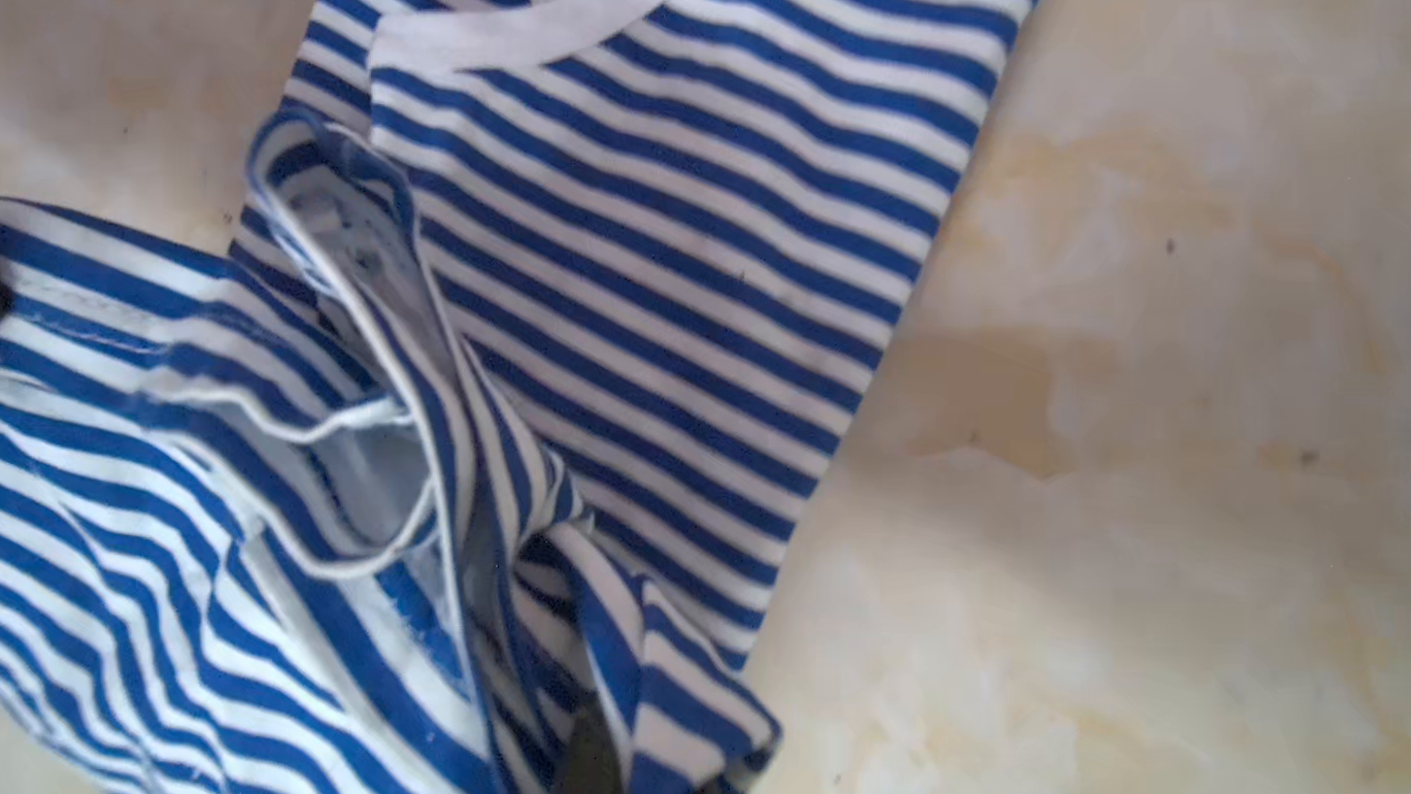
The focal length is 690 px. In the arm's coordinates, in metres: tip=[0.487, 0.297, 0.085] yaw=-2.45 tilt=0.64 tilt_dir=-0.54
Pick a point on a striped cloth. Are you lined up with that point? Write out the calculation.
Striped cloth: pixel (567, 405)
Going straight down, the gripper lands at: (692, 626)
Gap right in the image ≈ -0.026 m
Gap up in the image ≈ 0.047 m
Image right, in the arm's axes = (cos(yaw), sin(yaw)) = (cos(-2.45), sin(-2.45)) = (-0.770, -0.638)
Image up, in the arm's axes = (-sin(yaw), cos(yaw)) = (0.638, -0.770)
Move = gap right × image right + gap up × image up = -0.026 × (-0.770, -0.638) + 0.047 × (0.638, -0.770) = (0.050, -0.020) m
New position = tip + move = (0.487, 0.297) + (0.050, -0.020) = (0.537, 0.277) m
Length of the move = √(0.050² + (-0.020)²) = 0.054 m
Lined up (within 0.02 m)? 0.054 ≥ 0.02, so no
